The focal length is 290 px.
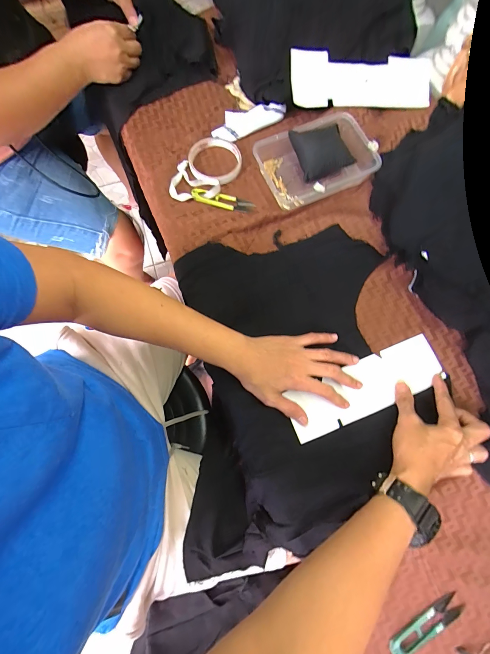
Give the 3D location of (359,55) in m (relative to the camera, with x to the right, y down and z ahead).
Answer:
(0.188, -0.447, 0.471)

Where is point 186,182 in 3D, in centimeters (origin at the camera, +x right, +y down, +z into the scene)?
(-9.3, -23.0, 45.7)

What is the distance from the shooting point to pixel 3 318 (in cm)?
24.7

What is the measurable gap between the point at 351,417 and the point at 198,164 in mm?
459

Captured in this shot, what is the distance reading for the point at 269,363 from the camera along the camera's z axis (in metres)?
0.378

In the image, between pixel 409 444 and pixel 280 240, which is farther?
pixel 280 240

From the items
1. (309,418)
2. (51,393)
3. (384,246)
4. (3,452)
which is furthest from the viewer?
(384,246)

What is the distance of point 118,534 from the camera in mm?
249

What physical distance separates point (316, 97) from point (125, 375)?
0.560m

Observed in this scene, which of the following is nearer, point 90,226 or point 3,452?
point 3,452

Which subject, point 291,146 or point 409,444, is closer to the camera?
point 409,444

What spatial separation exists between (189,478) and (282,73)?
0.675 metres

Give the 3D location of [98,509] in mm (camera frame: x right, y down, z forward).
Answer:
(-126, 156, 246)

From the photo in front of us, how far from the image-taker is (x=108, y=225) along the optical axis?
0.668 metres

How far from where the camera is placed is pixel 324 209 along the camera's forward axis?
47.2cm

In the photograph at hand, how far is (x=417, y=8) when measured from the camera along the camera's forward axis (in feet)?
1.879

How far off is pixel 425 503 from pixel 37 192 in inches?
32.71

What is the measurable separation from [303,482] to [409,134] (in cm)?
57.6

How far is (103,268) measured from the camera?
0.335 metres

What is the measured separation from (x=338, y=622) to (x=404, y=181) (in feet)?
1.629

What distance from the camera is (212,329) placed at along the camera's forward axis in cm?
36.0

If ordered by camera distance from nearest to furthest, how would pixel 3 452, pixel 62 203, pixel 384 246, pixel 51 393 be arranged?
pixel 3 452, pixel 51 393, pixel 384 246, pixel 62 203

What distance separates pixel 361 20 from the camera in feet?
1.473
